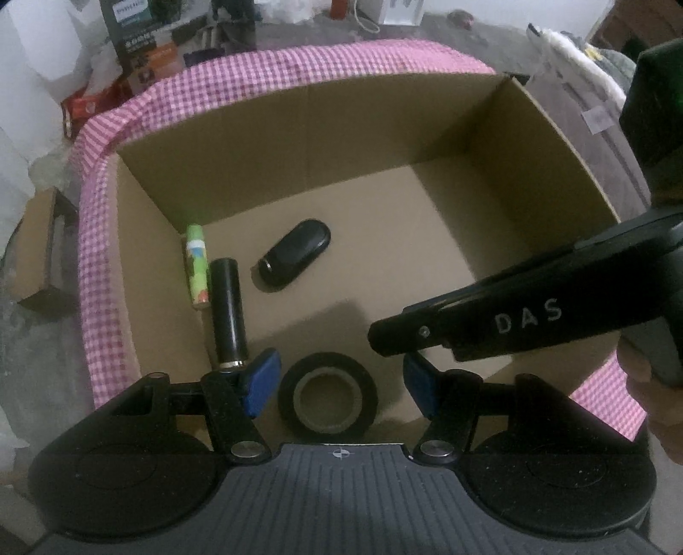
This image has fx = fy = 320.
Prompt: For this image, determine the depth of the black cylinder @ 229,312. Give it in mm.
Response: It's about 207 mm away.

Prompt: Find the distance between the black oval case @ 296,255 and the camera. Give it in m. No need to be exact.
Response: About 0.23 m from the camera.

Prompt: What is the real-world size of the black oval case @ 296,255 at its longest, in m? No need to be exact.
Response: Roughly 0.06 m at its longest.

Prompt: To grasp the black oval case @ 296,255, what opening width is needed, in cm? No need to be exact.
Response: Probably around 3 cm.

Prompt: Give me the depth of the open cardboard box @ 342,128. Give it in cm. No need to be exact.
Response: It's 21 cm away.

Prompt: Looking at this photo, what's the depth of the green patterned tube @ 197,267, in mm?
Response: I'd estimate 215 mm.

